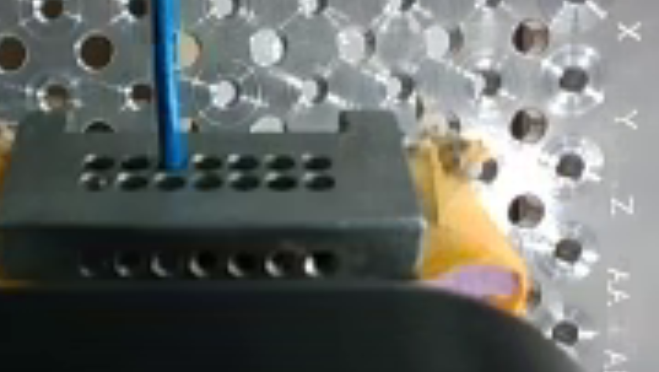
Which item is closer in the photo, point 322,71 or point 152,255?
point 152,255

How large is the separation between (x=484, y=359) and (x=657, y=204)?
0.653ft

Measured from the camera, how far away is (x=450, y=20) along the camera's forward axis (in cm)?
26.4

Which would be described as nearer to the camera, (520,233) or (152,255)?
(152,255)

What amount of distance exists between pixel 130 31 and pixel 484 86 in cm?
8.3

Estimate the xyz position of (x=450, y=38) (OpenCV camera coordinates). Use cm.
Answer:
(2.8, -3.4, 26.5)

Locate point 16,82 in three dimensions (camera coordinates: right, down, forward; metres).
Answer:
(-0.071, -0.024, 0.248)

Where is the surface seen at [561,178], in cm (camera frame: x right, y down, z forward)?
(5.4, -0.1, 27.2)

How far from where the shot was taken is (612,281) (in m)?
0.276

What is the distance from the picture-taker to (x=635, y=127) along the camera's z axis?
0.897 ft

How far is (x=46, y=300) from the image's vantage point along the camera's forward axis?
3.56 inches

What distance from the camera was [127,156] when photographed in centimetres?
12.8

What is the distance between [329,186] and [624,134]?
16.2 centimetres

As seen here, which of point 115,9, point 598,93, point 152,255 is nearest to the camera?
point 152,255

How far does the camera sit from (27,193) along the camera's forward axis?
0.120 metres

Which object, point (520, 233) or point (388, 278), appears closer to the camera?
point (388, 278)

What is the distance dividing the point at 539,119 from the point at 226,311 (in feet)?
0.623

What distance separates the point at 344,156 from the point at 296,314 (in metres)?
0.042

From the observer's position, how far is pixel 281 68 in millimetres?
258

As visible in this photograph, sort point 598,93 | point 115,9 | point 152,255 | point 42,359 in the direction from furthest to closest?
1. point 598,93
2. point 115,9
3. point 152,255
4. point 42,359

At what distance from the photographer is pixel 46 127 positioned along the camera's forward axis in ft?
0.438

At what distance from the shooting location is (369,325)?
90 millimetres
